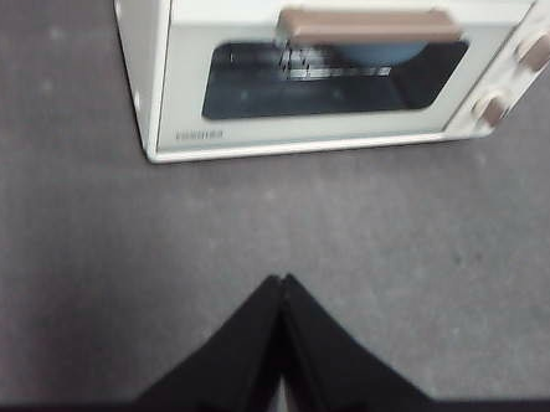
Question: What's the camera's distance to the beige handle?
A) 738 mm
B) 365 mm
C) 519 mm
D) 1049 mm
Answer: B)

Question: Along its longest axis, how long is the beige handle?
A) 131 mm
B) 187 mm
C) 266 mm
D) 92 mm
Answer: A)

